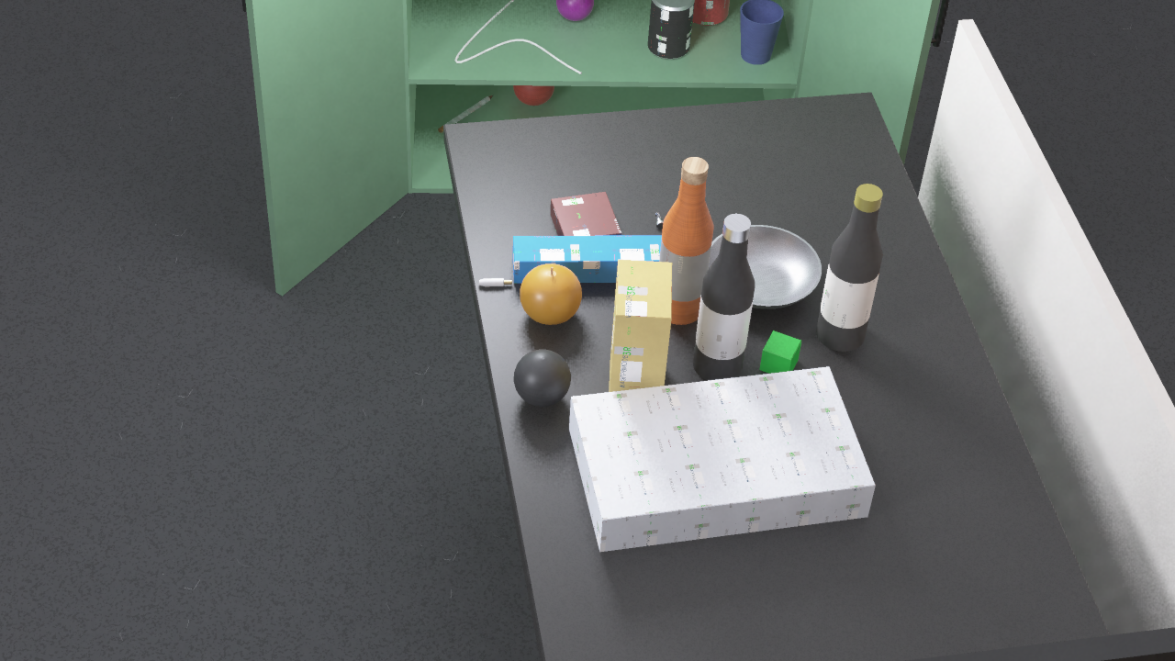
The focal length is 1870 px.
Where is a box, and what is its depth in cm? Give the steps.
Location: (641, 325)
Endpoints: (637, 389), (646, 260)
Span in the image = √((646 - 637)² + (389 - 260)²) = 129 px
True span ≈ 14.8 cm
Depth = focal length · true span / span in the image = 1870 · 14.8 / 129 = 214.5 cm
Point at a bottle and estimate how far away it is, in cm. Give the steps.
Location: (852, 275)
Endpoints: (829, 262), (878, 272)
Span in the image = √((878 - 829)² + (272 - 262)²) = 50 px
True span ≈ 5.8 cm
Depth = focal length · true span / span in the image = 1870 · 5.8 / 50 = 216.9 cm
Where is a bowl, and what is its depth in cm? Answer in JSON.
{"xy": [778, 266], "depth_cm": 235.9}
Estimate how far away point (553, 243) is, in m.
2.320
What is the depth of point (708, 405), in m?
2.118
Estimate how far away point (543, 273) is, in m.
2.239
